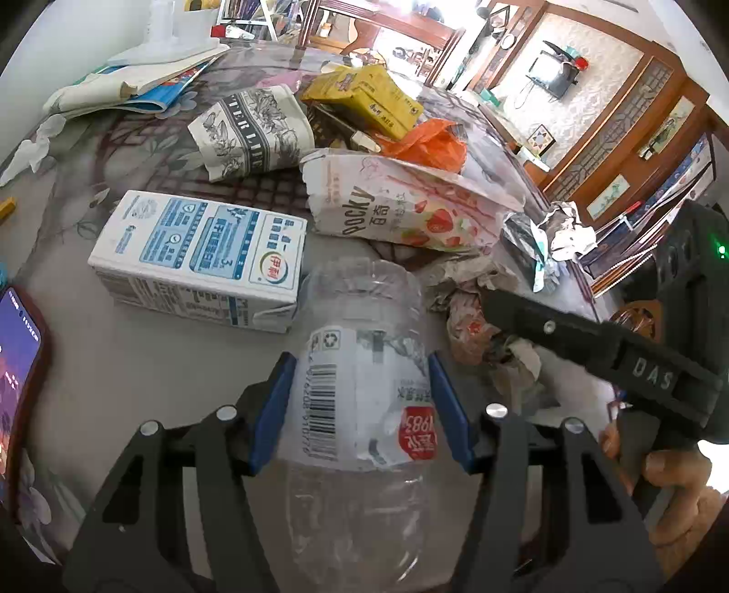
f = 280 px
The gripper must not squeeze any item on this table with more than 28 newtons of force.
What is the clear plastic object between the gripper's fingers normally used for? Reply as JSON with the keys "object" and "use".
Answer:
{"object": "plastic bottle", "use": "holding a drink"}
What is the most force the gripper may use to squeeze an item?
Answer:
The gripper may use at most 28 newtons.
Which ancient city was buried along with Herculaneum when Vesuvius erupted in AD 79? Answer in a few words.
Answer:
Pompeii
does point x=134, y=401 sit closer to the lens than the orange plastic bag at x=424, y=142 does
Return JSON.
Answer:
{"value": true}
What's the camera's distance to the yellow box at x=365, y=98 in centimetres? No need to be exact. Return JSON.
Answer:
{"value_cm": 16}
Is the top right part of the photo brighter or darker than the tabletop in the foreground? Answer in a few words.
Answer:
Brighter, partly washed out
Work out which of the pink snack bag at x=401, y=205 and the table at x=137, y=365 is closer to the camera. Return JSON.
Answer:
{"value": "table"}
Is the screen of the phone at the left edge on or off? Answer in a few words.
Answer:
It is on
